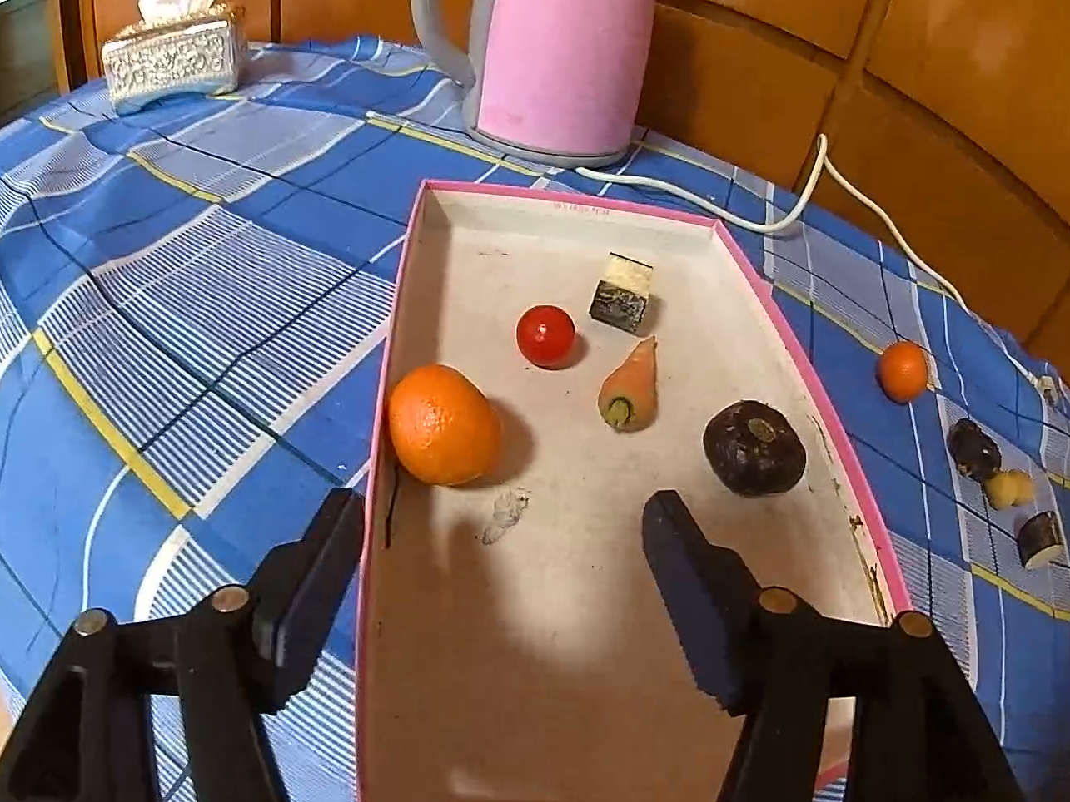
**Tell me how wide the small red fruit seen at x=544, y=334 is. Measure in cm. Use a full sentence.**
To fit around the small red fruit seen at x=544, y=334, the fingers should spread 2.5 centimetres.

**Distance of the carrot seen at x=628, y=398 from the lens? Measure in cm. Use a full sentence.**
From where the picture was taken, the carrot seen at x=628, y=398 is about 19.3 centimetres away.

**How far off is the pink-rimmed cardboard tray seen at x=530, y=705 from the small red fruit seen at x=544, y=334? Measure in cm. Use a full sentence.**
Measured in 3D, the distance from the small red fruit seen at x=544, y=334 to the pink-rimmed cardboard tray seen at x=530, y=705 is 14.2 centimetres.

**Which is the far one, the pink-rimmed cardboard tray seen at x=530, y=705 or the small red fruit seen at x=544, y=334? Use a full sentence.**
Between the pink-rimmed cardboard tray seen at x=530, y=705 and the small red fruit seen at x=544, y=334, the one lying at greater depth is the small red fruit.

